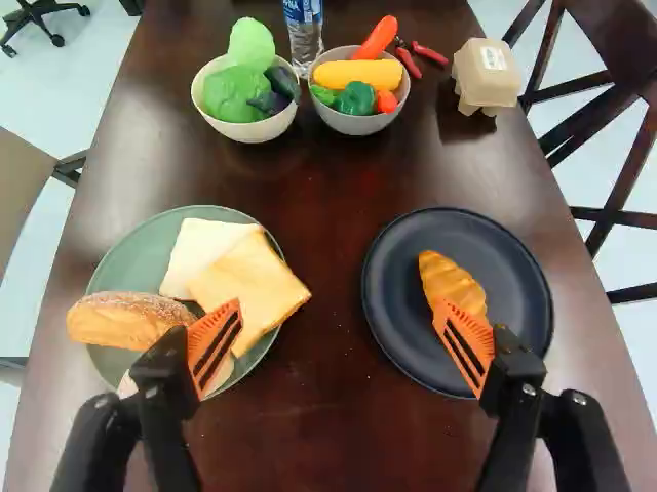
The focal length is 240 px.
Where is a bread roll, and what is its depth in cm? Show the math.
Location: (124, 320)
Edges: (126, 348), (135, 292)
Size in the image = sqrt((135 - 126)^2 + (348 - 292)^2) = 57 px
Physical size ≈ 6.0 cm
Distance from the camera = focal length * physical size / size in the image = 240 * 6.0 / 57 = 25.3 cm
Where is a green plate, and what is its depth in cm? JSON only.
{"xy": [136, 265], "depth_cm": 33.6}
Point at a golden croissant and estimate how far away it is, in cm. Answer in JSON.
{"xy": [446, 281], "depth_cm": 30.7}
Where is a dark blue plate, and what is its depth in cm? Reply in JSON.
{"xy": [468, 238], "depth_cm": 37.0}
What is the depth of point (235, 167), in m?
0.40
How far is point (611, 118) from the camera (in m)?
0.45
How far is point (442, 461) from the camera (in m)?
0.28
